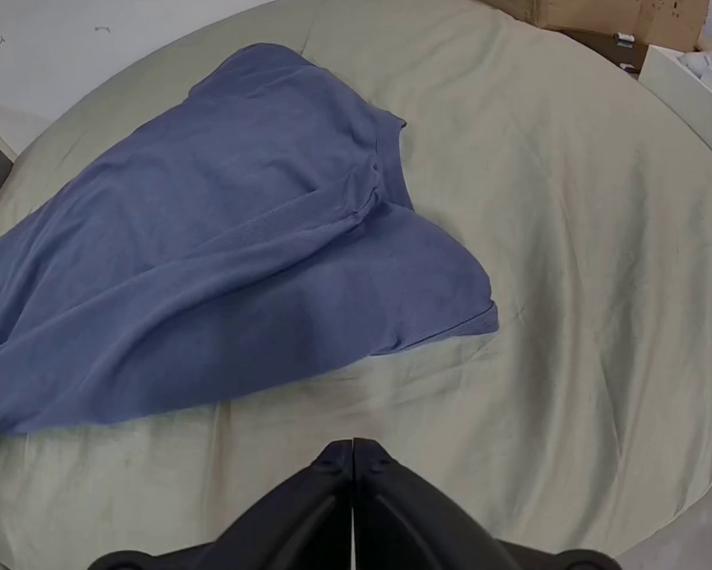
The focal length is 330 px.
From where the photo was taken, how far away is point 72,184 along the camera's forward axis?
342 mm

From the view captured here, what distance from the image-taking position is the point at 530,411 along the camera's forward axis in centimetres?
14.9

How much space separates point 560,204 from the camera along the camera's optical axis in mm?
207

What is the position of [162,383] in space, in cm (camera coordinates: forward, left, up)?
(17.6, 12.1, -6.0)

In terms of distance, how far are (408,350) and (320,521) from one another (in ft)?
0.39

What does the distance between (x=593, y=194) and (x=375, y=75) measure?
258 mm

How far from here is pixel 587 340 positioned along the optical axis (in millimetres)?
160

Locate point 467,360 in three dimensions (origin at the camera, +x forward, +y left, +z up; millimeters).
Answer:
(168, -60, -40)

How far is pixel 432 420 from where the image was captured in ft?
0.51

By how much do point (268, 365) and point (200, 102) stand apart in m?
0.36

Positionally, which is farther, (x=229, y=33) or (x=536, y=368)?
(x=229, y=33)

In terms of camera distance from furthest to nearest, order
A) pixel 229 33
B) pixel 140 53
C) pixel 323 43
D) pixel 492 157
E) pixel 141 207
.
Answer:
1. pixel 140 53
2. pixel 229 33
3. pixel 323 43
4. pixel 141 207
5. pixel 492 157

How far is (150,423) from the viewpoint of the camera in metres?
0.17

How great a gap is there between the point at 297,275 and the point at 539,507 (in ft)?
0.62

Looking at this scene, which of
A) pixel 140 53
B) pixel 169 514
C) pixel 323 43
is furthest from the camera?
pixel 140 53

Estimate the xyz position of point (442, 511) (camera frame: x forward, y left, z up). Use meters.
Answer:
(0.062, -0.020, -0.051)

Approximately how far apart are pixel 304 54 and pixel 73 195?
0.38m

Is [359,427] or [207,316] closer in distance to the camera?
[359,427]

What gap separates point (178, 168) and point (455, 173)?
25.9cm

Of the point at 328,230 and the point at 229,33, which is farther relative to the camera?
the point at 229,33

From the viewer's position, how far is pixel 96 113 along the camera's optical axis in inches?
20.40

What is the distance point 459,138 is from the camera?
0.828ft

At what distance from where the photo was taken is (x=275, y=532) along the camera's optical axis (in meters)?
0.06
